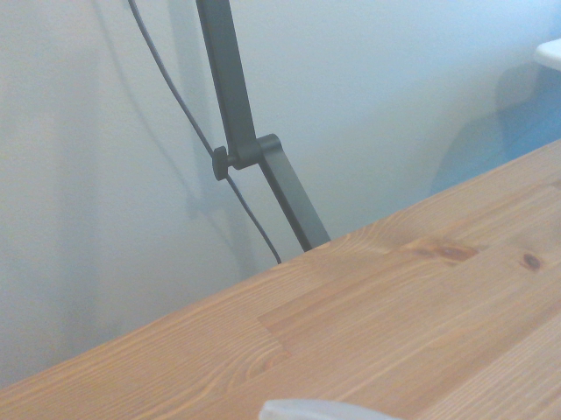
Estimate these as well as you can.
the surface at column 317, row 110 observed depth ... 851 mm.
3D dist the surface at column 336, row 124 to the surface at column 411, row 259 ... 449 mm.
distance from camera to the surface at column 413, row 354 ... 382 mm.
